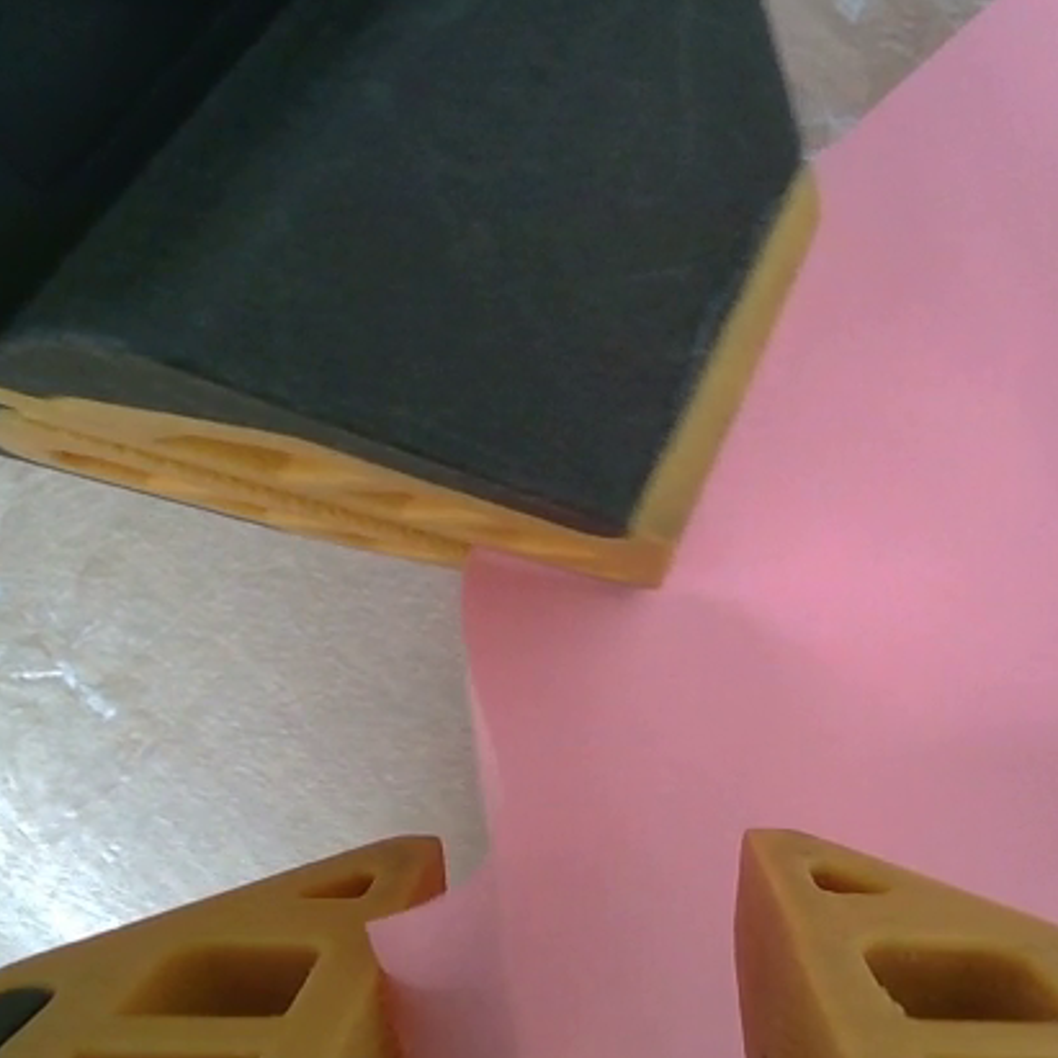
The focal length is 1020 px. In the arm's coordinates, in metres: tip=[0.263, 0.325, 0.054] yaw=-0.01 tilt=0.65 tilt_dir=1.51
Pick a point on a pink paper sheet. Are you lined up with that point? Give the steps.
Pink paper sheet: at (1048, 552)
Spot straight below the gripper: (587, 827)
Error right in the picture ≈ 0.064 m
Error up in the picture ≈ 0.037 m
Picture right, in the arm's axes = (cos(yaw), sin(yaw)) = (cos(-0.01), sin(-0.01)) = (1.000, -0.010)
Picture up, in the arm's axes = (-sin(yaw), cos(yaw)) = (0.010, 1.000)
Move = error right × picture right + error up × picture up = 0.064 × (1.000, -0.010) + 0.037 × (0.010, 1.000) = (0.064, 0.036) m
New position = tip + move = (0.263, 0.325) + (0.064, 0.036) = (0.327, 0.361) m
Length of the move = √(0.064² + 0.036²) = 0.073 m
Lined up (within 0.02 m)? 0.073 ≥ 0.02, so no
